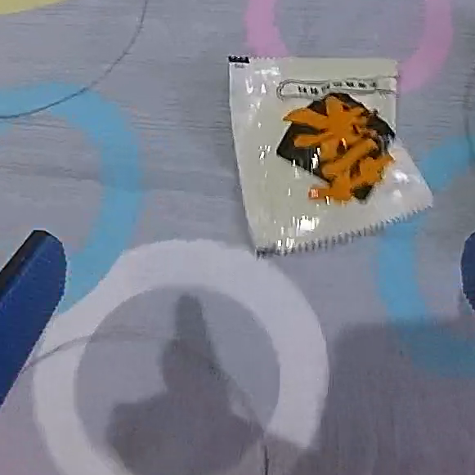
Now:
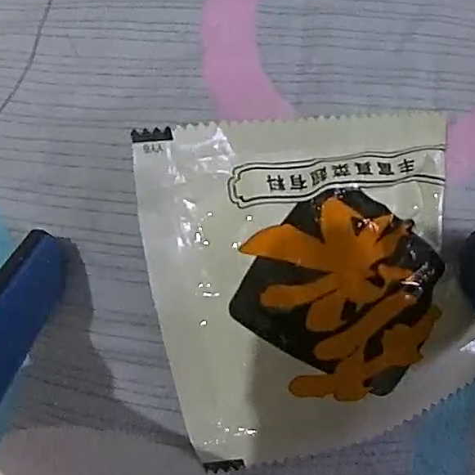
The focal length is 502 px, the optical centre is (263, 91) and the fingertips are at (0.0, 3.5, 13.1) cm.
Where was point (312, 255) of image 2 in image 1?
[321, 122]
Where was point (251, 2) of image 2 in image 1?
[274, 0]
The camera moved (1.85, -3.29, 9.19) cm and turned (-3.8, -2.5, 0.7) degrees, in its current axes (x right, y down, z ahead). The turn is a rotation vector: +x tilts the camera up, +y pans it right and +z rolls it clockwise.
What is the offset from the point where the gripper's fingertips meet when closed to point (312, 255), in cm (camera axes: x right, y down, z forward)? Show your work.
Same point in image 1: (321, 122)
Lens distortion: small
Corrected for the turn = (321, 122) rotated by (3.8, 2.5, -0.7) degrees = (343, 88)
Disparity in y = 88 - 255 = -167 px
Pixels from centre = 88 - 91 = -3 px
Depth = (focal length · move down - pixels from centre · move ahead) / disparity = (502 · (-3.29) - (-3) · 9.19) / (-167) = (-1651.58 - (-27.57)) / (-167) = -1624.01 / (-167) = 9.7 cm
Right of the camera = (x - centre x) · depth / focal length = (312 - 263) · 9.7 / 502 = 0.9 cm
Down from the camera = (y - centre y) · depth / focal length = (255 - 91) · 9.7 / 502 = 3.2 cm
Offset = (right, down, depth) - fingertips = (0.9, 3.2, 9.7) - (0.0, 3.5, 13.1) = (0.9, -0.3, -3.4) cm
Would the fingertips close on that exact spot? maybe
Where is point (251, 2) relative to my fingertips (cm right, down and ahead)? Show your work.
Same point in image 1: (274, 0)
Lens distortion: small
Corrected for the turn = (274, 0) rotated by (3.8, 2.5, -0.7) degrees = (295, -35)
Disparity in x = 295 - 251 = 44 px
Pixels from centre = 295 - 263 = 32 px
Depth = (focal length · move right - pixels from centre · move ahead) / disparity = (502 · 1.85 - 32 · 9.19) / 44 = (928.7 - 294.08) / 44 = 634.62 / 44 = 14.4 cm
Right of the camera = (x - centre x) · depth / focal length = (251 - 263) · 14.4 / 502 = -0.3 cm
Down from the camera = (y - centre y) · depth / focal length = (2 - 91) · 14.4 / 502 = -2.6 cm
Offset = (right, down, depth) - fingertips = (-0.3, -2.6, 14.4) - (0.0, 3.5, 13.1) = (-0.3, -6.1, 1.3) cm
Would the fingertips close on that exact spot? no
